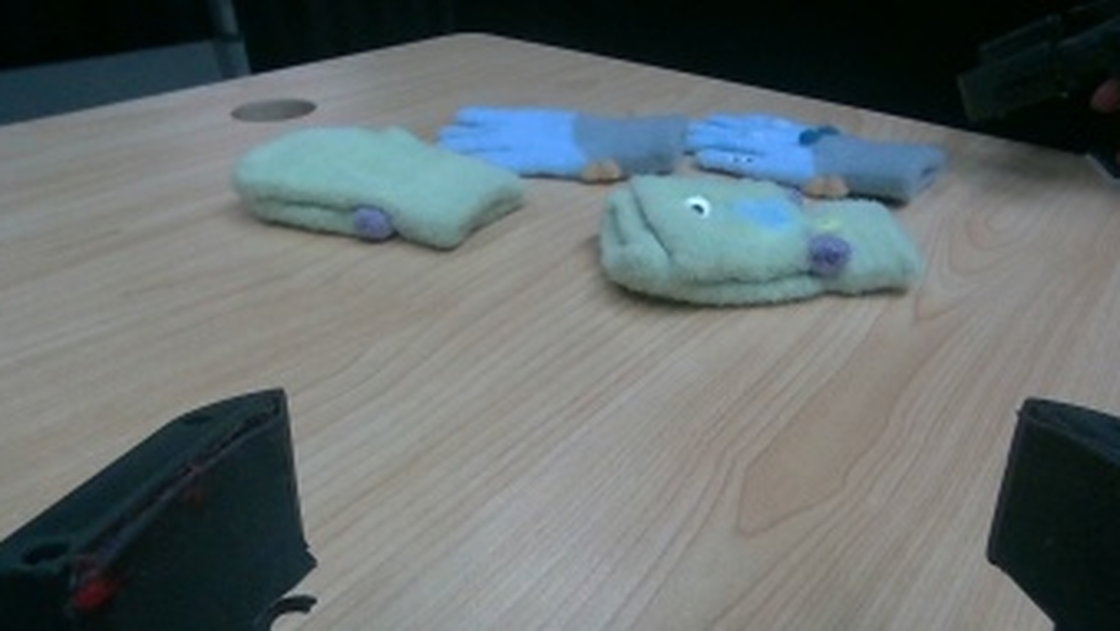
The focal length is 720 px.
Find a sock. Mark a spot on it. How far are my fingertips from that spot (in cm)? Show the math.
Where the fingertips would meet: pixel (639, 444), depth ≈ 11.4 cm
Sock: pixel (546, 140), depth ≈ 36.8 cm
Ahead = object depth - fingertip depth = 36.8 - 11.4 = 25.4 cm
Right of the fingertips ≈ -2.6 cm
Down from the fingertips ≈ -14.0 cm
Total distance = sqrt(ahead^2 + right^2 + down^2) = sqrt(25.4^2 + (-2.6)^2 + (-14.0)^2) = 29.1 cm
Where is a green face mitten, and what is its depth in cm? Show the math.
Pixel: (715, 239)
Edges: (602, 239), (910, 239)
Size in pixels = 910 - 602 = 308 px
Physical size ≈ 11.7 cm
Depth = focal length * physical size / size in pixels = 720 * 11.7 / 308 = 27.4 cm
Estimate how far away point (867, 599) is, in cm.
15.7
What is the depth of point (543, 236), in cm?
30.2
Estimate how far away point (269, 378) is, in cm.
21.7
